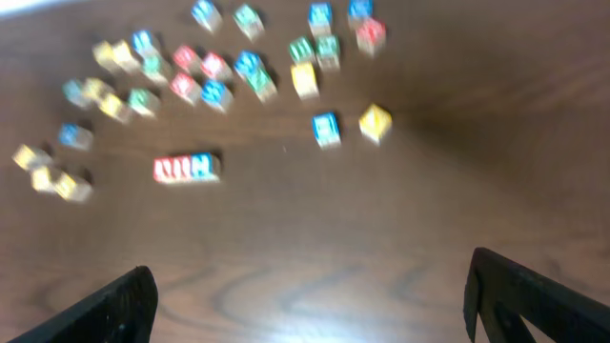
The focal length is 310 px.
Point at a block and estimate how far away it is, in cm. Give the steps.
Pixel: (376, 119)
Opposite edges: (363, 114), (387, 132)
Size in the image = √((387 − 363)² + (132 − 114)²) = 30 px
Physical size ≈ 3.7 cm
Distance from the camera = focal length × physical size / size in the image = 310 × 3.7 / 30 = 38.2 cm
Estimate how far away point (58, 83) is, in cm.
57.2
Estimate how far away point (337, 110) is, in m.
0.438
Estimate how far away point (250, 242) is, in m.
0.421
